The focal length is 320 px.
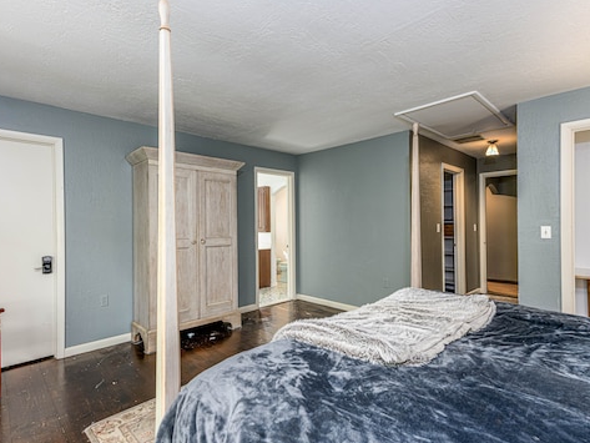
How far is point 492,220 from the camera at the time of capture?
264 inches

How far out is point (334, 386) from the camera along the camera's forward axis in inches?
43.2

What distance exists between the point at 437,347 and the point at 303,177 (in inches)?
158

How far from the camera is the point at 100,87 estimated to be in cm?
252

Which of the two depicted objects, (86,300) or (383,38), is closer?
(383,38)

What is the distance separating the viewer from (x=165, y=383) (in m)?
1.19

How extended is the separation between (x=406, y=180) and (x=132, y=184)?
3195 mm

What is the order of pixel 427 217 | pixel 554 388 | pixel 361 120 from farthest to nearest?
pixel 427 217 → pixel 361 120 → pixel 554 388

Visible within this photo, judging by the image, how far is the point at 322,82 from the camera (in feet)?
8.45

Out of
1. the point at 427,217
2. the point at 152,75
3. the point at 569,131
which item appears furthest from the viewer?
the point at 427,217

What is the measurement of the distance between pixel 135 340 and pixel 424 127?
3993 mm

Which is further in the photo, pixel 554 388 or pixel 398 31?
pixel 398 31

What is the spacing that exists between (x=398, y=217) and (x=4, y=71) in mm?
4030

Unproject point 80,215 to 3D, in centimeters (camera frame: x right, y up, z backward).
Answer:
(-210, 6, -301)

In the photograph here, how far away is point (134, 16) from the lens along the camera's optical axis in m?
1.69

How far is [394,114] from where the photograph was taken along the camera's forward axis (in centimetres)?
335

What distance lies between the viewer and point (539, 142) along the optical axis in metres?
2.99

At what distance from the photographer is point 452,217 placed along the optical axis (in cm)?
533

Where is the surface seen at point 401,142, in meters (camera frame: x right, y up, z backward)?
(1.32, 0.99, -4.08)

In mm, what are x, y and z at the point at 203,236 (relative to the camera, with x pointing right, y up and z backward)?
(-1005, -161, -3458)

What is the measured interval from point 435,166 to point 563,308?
2255 millimetres

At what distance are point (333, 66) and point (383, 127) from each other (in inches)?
69.5

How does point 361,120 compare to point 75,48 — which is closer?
point 75,48
